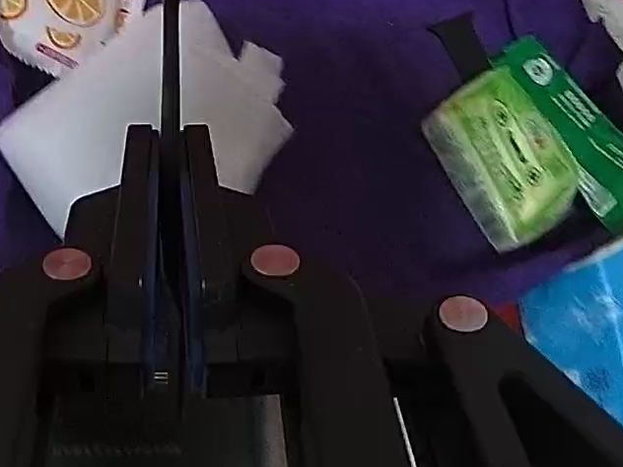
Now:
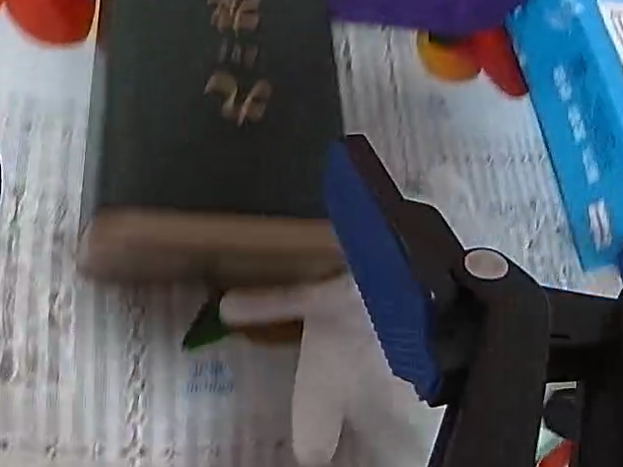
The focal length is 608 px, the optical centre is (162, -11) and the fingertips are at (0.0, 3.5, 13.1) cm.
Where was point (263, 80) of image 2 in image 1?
out of view
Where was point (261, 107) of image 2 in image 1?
out of view
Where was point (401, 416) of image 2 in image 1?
out of view
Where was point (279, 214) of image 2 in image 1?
out of view
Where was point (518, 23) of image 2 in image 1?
[534, 303]
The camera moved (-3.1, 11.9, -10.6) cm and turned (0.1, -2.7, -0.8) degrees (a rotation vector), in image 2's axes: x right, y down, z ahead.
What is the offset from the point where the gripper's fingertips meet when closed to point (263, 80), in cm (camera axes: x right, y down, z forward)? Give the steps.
Same point in image 1: out of view, so can't triangulate
Estimated depth ≈ 18.8 cm
Right of the camera = (x − centre x) × depth / focal length = (263 − 162) × 18.8 / 608 = 3.1 cm
Down from the camera = (y − centre y) × depth / focal length = (80 − (-11)) × 18.8 / 608 = 2.8 cm
Offset = (right, down, depth) − fingertips = (3.1, 2.8, 18.8) − (0.0, 3.5, 13.1) = (3.1, -0.7, 5.7) cm
Between the fingers? no
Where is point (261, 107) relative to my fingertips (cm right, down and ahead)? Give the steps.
Same point in image 1: out of view, so can't triangulate
Estimated depth ≈ 18.2 cm
Right of the camera = (x − centre x) × depth / focal length = (261 − 162) × 18.2 / 608 = 3.0 cm
Down from the camera = (y − centre y) × depth / focal length = (107 − (-11)) × 18.2 / 608 = 3.5 cm
Offset = (right, down, depth) − fingertips = (3.0, 3.5, 18.2) − (0.0, 3.5, 13.1) = (3.0, 0.0, 5.1) cm
Between the fingers? no
